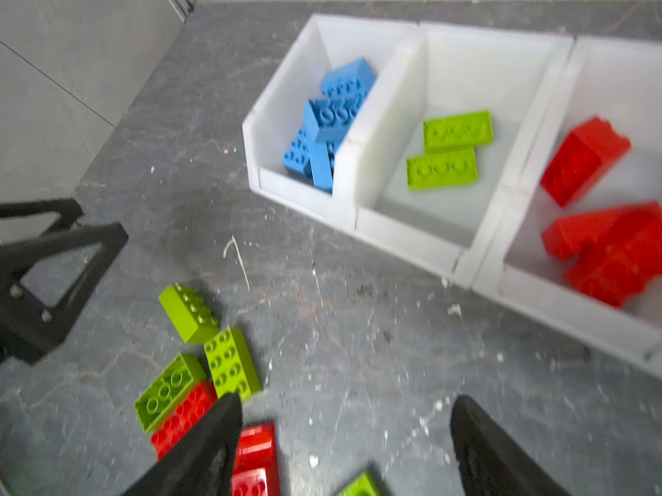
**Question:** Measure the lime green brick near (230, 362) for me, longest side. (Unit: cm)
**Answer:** about 6.1 centimeters

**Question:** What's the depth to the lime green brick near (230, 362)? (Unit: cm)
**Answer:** about 26.1 centimeters

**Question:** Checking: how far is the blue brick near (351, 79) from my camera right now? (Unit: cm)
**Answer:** about 28.9 centimeters

